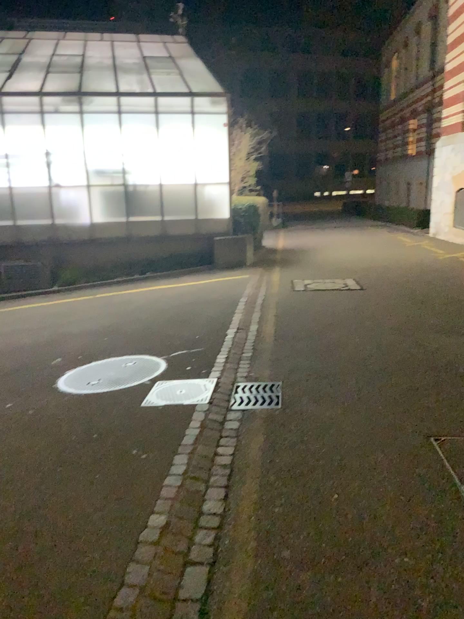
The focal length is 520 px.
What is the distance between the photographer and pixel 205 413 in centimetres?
364

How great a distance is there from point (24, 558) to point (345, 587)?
4.41ft

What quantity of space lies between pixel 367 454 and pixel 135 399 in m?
1.83

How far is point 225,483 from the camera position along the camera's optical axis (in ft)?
9.06

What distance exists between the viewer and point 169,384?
4.24 m

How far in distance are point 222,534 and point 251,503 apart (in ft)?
0.88

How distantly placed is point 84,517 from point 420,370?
300 centimetres

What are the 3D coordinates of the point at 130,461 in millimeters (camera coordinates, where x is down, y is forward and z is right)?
(919, 2979, -581)

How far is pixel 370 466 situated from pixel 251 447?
0.71m

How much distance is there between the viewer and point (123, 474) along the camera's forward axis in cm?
285

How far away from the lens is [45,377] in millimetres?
4742

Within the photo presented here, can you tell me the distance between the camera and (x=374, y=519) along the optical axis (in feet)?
7.83

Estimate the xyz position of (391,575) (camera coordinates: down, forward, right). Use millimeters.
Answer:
(1079, 2041, 635)

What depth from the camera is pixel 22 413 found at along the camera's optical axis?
389cm

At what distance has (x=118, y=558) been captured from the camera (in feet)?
7.13

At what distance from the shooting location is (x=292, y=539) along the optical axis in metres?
2.28

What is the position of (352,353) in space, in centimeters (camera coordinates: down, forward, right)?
(47, 480, 113)
